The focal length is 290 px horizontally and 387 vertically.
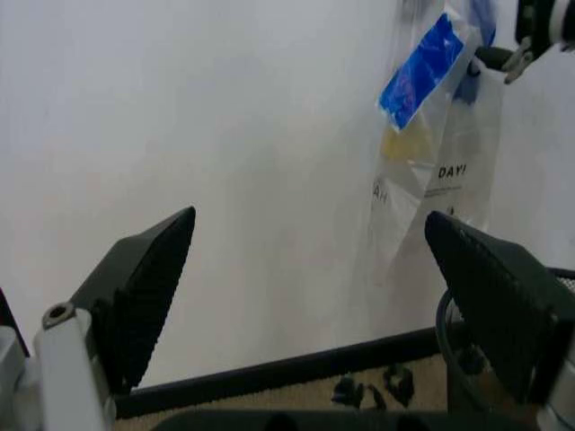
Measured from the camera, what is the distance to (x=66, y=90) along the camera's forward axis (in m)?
0.47

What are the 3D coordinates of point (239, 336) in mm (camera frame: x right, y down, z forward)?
(-97, 182, 599)

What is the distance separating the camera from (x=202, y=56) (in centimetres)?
46.4

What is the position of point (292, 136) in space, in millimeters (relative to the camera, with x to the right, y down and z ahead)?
(10, -105, 503)

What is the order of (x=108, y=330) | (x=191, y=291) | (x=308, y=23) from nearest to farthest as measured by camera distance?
(x=108, y=330)
(x=308, y=23)
(x=191, y=291)

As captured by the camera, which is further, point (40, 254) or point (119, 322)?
point (40, 254)

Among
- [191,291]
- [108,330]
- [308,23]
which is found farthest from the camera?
[191,291]

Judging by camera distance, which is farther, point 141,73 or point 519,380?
point 141,73

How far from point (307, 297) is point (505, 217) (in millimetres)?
399

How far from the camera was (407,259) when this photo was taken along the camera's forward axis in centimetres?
57.1

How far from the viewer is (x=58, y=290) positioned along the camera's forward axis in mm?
557

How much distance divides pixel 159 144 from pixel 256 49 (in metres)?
0.20

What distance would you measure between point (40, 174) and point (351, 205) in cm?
55.0

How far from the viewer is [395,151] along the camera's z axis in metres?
0.52

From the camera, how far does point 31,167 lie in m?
0.50

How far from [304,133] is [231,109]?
0.13m

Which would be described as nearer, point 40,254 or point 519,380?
point 519,380

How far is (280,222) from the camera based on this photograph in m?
0.54

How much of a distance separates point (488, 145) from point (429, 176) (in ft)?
0.37

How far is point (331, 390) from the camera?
60.0cm

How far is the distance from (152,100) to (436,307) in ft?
2.02

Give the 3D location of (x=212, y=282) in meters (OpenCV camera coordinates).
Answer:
(-0.144, 0.094, 0.566)

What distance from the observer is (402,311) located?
0.60 m
